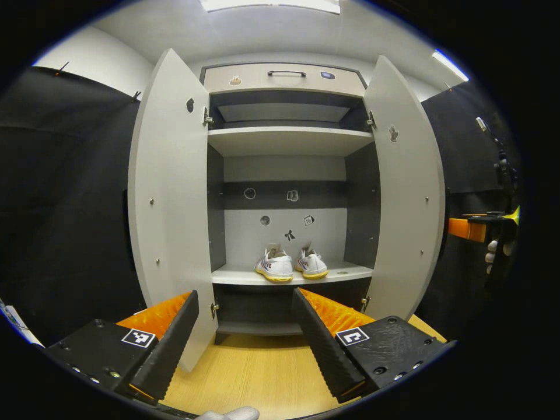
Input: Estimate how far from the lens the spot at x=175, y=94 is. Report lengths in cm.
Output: 23 centimetres.
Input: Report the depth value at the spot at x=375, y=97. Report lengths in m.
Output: 0.36 metres.
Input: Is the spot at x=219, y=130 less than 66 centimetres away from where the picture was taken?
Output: Yes.
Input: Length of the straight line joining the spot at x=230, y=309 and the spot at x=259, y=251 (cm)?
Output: 28 centimetres.
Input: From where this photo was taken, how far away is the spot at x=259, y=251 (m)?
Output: 0.69 metres.
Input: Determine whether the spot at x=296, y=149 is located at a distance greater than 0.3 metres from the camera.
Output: Yes.
